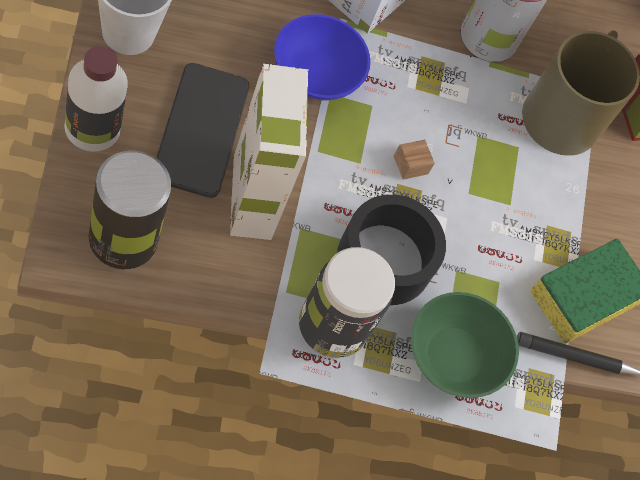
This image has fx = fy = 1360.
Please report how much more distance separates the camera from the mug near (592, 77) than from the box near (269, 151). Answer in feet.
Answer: 0.9 ft
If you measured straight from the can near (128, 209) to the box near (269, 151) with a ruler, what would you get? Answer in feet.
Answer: 0.4 ft
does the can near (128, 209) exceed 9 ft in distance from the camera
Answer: no
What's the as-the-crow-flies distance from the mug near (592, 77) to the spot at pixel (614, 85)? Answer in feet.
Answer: 0.1 ft
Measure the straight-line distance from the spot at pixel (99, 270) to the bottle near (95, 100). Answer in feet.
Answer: 0.5 ft
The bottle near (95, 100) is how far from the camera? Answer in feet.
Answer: 4.1 ft
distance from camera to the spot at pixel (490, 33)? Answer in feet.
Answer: 4.7 ft
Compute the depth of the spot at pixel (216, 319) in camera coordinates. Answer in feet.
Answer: 4.2 ft
